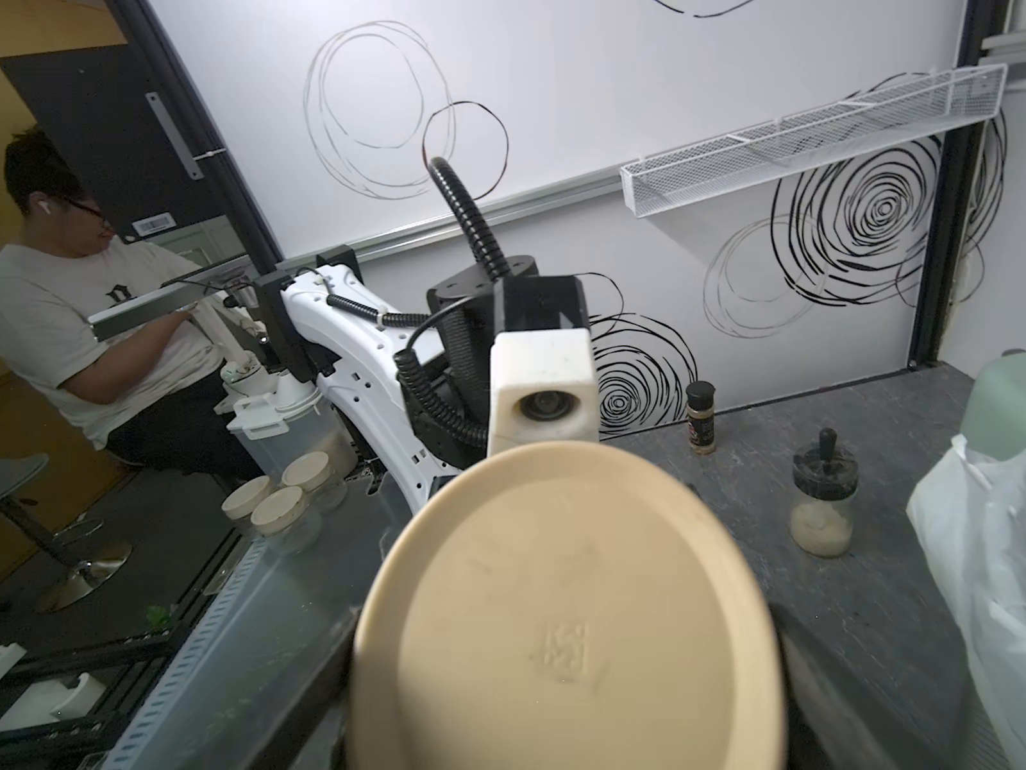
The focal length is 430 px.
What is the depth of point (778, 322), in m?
0.744
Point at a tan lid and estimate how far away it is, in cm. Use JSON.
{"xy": [568, 632], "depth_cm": 7.2}
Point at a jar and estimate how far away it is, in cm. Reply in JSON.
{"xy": [286, 522], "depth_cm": 68.2}
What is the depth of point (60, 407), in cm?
125.0
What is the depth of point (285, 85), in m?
0.568
